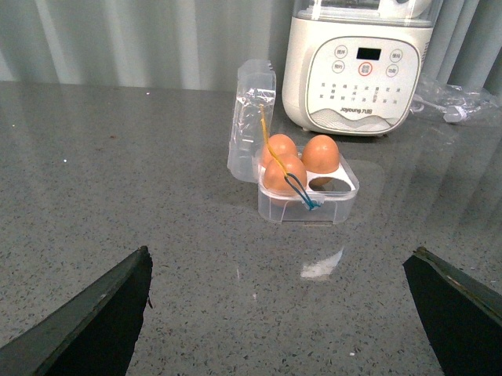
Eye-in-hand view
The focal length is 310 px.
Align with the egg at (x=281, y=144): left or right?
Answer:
Right
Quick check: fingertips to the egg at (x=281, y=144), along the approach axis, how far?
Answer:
23.4 centimetres
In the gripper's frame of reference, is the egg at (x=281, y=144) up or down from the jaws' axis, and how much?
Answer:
5.2 centimetres down
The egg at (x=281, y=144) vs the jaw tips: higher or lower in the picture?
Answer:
Higher
